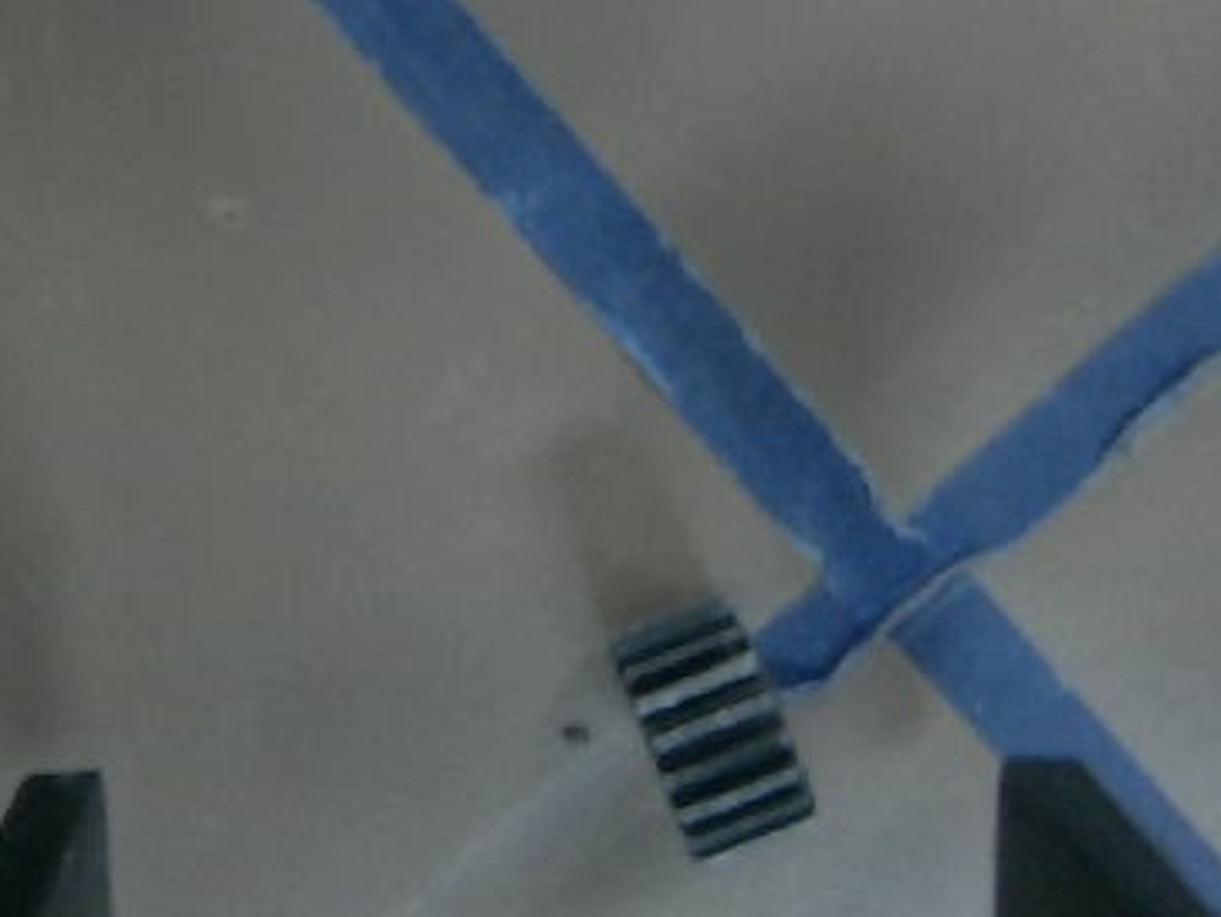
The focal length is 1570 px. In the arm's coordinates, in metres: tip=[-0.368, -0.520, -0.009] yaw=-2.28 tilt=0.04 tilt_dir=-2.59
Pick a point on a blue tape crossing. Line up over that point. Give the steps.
Blue tape crossing: at (891, 573)
Where the gripper would land: (543, 809)
Offset right in the picture ≈ 0.034 m
Offset up in the picture ≈ 0.024 m
Picture right, in the arm's axes = (cos(yaw), sin(yaw)) = (cos(-2.28), sin(-2.28)) = (-0.651, -0.759)
Picture up, in the arm's axes = (-sin(yaw), cos(yaw)) = (0.759, -0.651)
Move = offset right × picture right + offset up × picture up = 0.034 × (-0.651, -0.759) + 0.024 × (0.759, -0.651) = (-0.004, -0.041) m
Target = tip + move = (-0.368, -0.520) + (-0.004, -0.041) = (-0.372, -0.561) m
Distance to move = √((-0.004)² + (-0.041)²) = 0.041 m
Lined up already (within 0.02 m)? 0.041 ≥ 0.02, so no
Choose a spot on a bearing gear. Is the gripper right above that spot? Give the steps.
Bearing gear: at (711, 735)
Where the gripper would land: (543, 809)
Offset right in the picture ≈ 0.015 m
Offset up in the picture ≈ 0.010 m
Picture right, in the arm's axes = (cos(yaw), sin(yaw)) = (cos(-2.28), sin(-2.28)) = (-0.651, -0.759)
Picture up, in the arm's axes = (-sin(yaw), cos(yaw)) = (0.759, -0.651)
Move = offset right × picture right + offset up × picture up = 0.015 × (-0.651, -0.759) + 0.010 × (0.759, -0.651) = (-0.002, -0.018) m
Target = tip + move = (-0.368, -0.520) + (-0.002, -0.018) = (-0.370, -0.538) m
Distance to move = √((-0.002)² + (-0.018)²) = 0.018 m
Lined up (within 0.02 m)? 0.018 < 0.02, so yes
